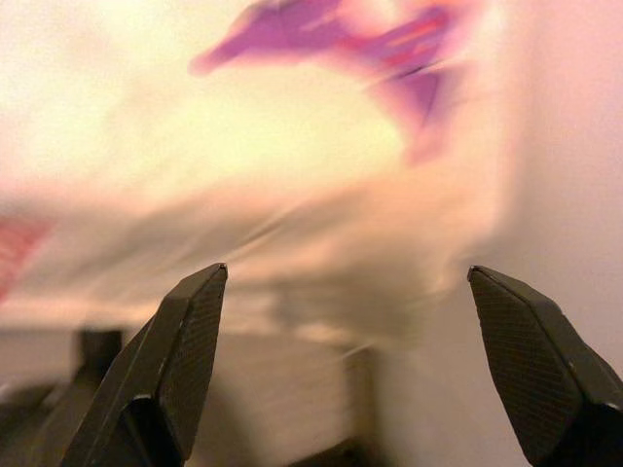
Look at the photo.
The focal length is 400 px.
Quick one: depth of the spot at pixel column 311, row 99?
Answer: about 6.6 in
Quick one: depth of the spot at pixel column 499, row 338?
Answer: about 3.8 in
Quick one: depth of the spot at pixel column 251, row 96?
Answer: about 6.4 in
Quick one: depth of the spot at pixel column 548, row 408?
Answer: about 3.0 in
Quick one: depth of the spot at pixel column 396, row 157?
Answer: about 6.7 in
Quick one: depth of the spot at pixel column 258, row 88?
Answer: about 6.4 in
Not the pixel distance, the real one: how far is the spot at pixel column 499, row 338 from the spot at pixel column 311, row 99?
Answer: about 4.6 in
